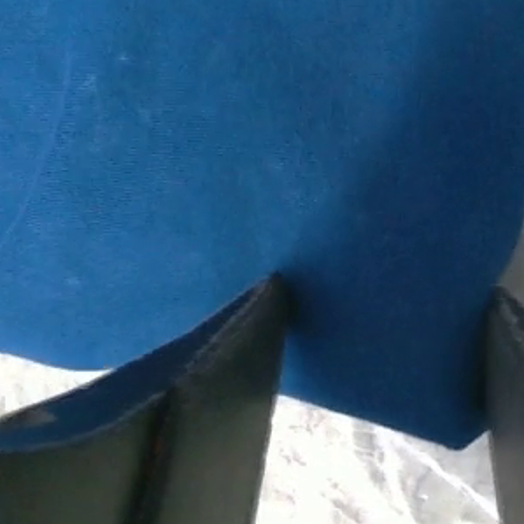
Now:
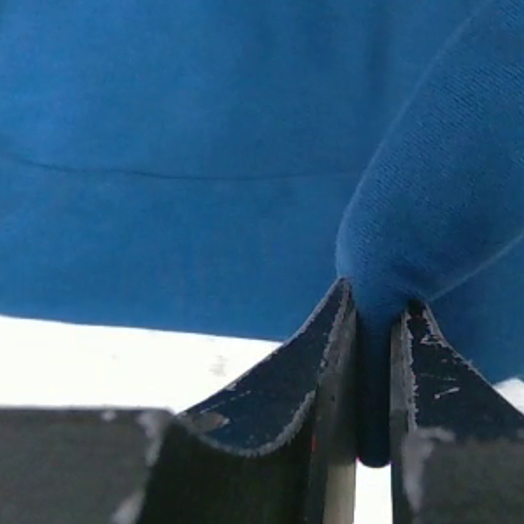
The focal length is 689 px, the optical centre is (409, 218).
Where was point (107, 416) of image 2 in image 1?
on the gripper
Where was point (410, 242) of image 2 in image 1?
moved
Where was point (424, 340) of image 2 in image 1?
on the gripper
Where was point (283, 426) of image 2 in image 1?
on the gripper
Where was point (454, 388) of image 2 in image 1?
on the gripper
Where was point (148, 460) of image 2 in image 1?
on the gripper
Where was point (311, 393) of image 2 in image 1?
on the gripper
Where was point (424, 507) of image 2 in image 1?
on the gripper
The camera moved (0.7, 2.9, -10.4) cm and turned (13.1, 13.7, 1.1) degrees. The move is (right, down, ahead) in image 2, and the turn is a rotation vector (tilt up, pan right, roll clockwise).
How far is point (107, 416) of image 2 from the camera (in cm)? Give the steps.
Match in image 1: it moves with the camera, so can't triangulate
Depth: about 3.4 cm
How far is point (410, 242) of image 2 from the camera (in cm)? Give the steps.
Match in image 1: it moved, so can't triangulate
Depth: about 14.0 cm
